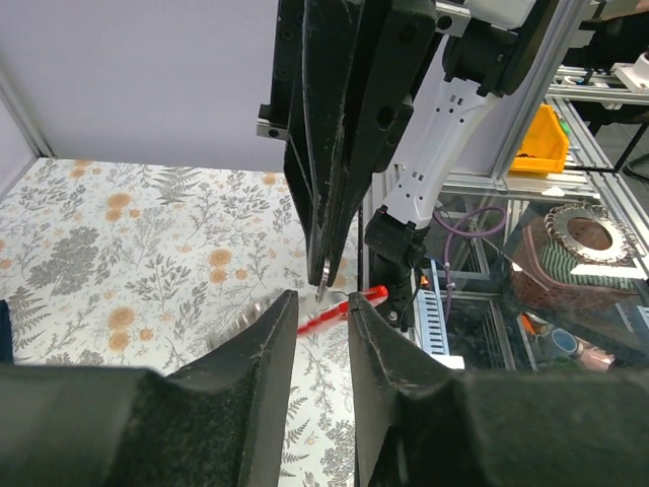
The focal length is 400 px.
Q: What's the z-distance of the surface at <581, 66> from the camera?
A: 1244 mm
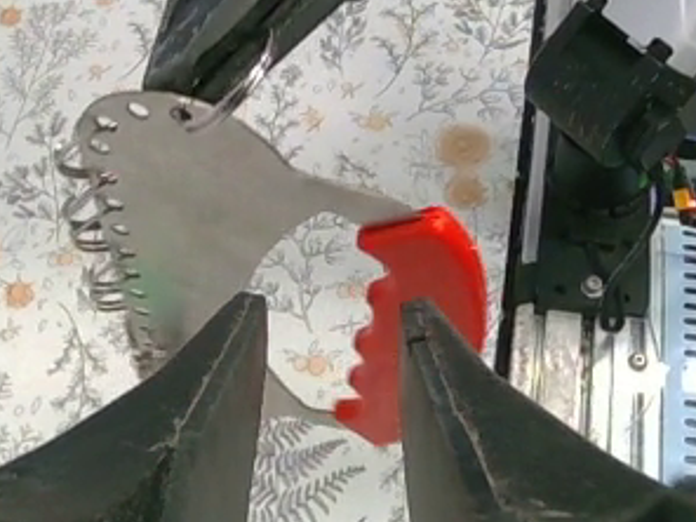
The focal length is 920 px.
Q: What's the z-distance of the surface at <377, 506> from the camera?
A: 529 mm
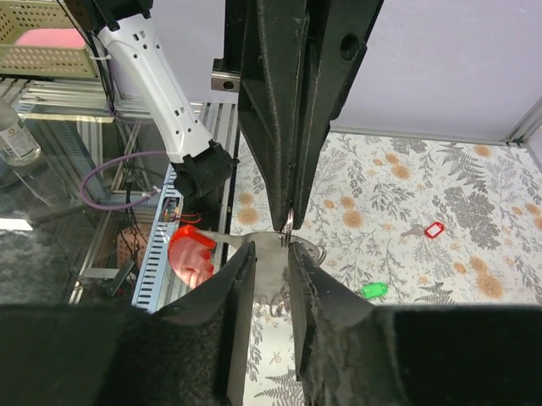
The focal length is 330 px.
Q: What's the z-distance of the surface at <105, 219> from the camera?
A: 599 mm
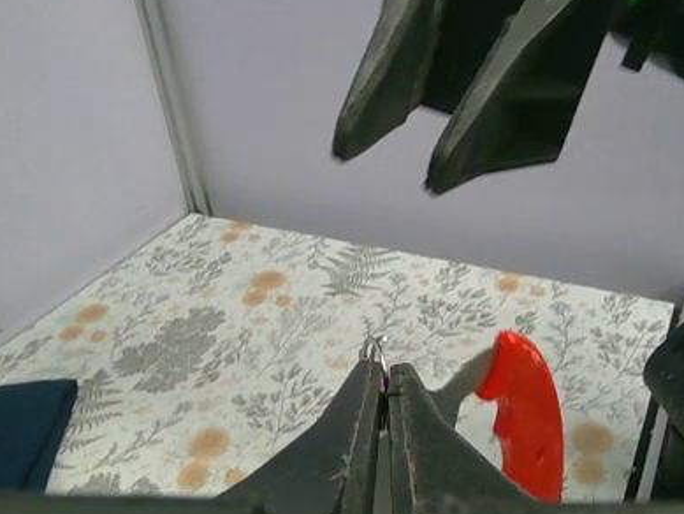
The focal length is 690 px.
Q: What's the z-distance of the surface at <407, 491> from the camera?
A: 80 mm
